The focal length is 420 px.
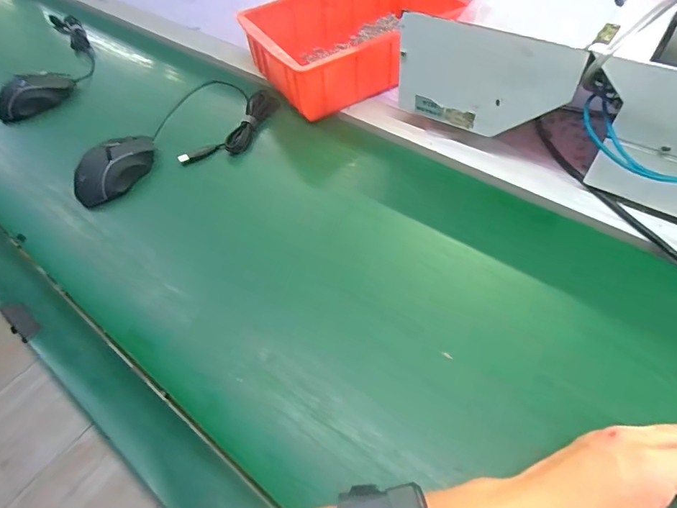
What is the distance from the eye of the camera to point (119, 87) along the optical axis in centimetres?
77.7

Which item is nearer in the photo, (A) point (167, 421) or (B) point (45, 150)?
(A) point (167, 421)

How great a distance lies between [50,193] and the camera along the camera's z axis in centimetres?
54.1

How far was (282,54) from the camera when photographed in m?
0.553

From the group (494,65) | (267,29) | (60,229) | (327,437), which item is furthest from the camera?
(267,29)

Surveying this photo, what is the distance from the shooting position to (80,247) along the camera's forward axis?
1.684ft

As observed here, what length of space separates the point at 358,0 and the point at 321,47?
0.097 metres

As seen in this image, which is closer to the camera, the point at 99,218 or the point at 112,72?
the point at 99,218

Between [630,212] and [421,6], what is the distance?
1.505 ft

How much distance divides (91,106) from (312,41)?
1.346 feet

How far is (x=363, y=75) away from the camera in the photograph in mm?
588

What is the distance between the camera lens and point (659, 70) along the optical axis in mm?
361

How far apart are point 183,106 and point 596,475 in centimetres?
61.4

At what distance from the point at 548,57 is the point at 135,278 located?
489 mm

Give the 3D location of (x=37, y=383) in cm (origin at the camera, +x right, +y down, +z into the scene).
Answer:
(-92.5, 39.6, 129.0)

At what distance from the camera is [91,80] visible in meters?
0.725

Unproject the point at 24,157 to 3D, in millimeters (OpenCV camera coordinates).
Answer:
(-544, -167, 730)

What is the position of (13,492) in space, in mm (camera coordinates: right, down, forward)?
(-904, 663, 1170)

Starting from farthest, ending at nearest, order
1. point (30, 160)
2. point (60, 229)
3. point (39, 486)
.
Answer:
point (39, 486) > point (30, 160) > point (60, 229)

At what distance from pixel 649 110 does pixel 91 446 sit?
139.8 cm

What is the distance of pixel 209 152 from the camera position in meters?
0.589

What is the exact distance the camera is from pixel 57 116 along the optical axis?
0.721 m

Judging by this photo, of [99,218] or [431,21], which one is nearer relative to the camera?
[431,21]
